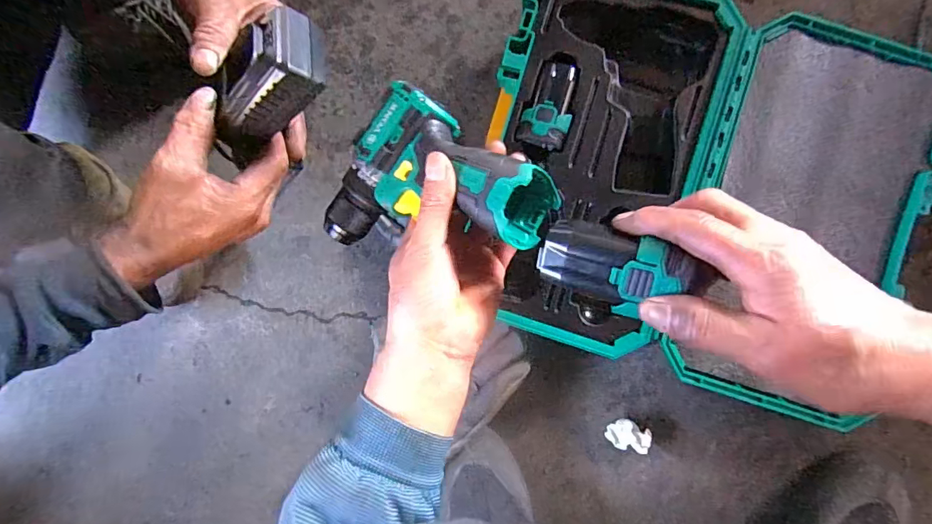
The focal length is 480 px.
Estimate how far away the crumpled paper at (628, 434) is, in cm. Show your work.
Opposite edges: (606, 426), (651, 446)
Real size ≈ 5.4 cm
Size in the image = √((651 - 606)² + (446 - 426)²) = 49 px
Depth = focal length · real size / size in the image = 480 · 5.4 / 49 = 52.9 cm
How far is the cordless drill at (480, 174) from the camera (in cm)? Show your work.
Opposite edges: (359, 133), (535, 247)
Real size ≈ 16.3 cm
Size in the image = √((535 - 359)² + (247 - 133)²) = 210 px
Depth = focal length · real size / size in the image = 480 · 16.3 / 210 = 37.3 cm
